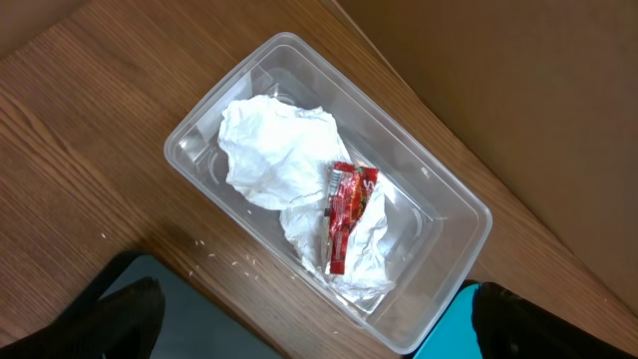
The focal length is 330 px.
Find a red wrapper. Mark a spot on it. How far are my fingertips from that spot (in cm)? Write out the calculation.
Where the fingertips would meet: at (316, 295), depth ≈ 9.5 cm
Red wrapper: at (353, 179), depth ≈ 40.1 cm
Ahead = object depth - fingertip depth = 40.1 - 9.5 = 30.6 cm
Right of the fingertips ≈ 4.2 cm
Down from the fingertips ≈ -3.4 cm
Straight-line distance = sqrt(ahead^2 + right^2 + down^2) = sqrt(30.6^2 + 4.2^2 + (-3.4)^2) = 31.1 cm
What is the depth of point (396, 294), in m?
0.425
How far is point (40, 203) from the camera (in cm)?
35.9
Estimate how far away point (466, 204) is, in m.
0.369
